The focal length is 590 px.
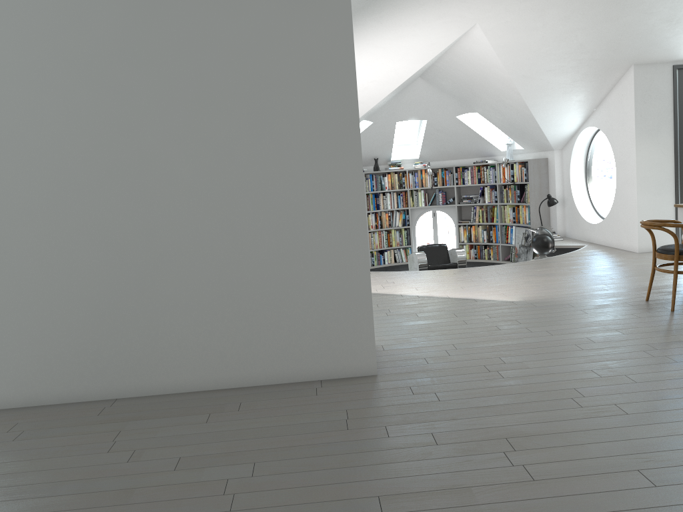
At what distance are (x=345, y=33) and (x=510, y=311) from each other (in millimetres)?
2881

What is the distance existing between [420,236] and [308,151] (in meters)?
33.2

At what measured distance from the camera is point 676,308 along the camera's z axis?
4901 mm

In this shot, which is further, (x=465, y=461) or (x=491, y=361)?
(x=491, y=361)

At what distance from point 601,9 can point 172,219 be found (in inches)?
212

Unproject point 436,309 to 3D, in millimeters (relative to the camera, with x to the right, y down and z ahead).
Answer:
(883, 664, 5492)

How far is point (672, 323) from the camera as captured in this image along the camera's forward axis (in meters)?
4.47

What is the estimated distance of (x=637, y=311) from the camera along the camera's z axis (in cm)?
491

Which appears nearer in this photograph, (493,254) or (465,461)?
(465,461)

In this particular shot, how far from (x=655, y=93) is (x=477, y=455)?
6.73m

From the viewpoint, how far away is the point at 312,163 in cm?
366

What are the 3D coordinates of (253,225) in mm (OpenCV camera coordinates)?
(-546, -78, 3680)

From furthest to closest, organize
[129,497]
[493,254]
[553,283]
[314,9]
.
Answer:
[493,254]
[553,283]
[314,9]
[129,497]

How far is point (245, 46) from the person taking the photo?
141 inches

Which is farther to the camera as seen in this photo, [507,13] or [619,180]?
[619,180]

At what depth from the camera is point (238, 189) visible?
3.65 m

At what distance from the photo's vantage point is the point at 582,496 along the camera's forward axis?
89.1 inches

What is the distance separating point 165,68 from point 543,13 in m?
4.60

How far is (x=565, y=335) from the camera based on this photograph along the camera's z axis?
438cm

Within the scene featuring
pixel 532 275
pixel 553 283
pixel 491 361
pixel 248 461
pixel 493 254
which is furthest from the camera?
pixel 493 254

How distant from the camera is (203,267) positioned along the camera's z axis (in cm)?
369

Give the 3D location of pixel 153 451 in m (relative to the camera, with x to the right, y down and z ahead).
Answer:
(-0.94, 1.06, 2.94)

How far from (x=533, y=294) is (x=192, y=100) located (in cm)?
385
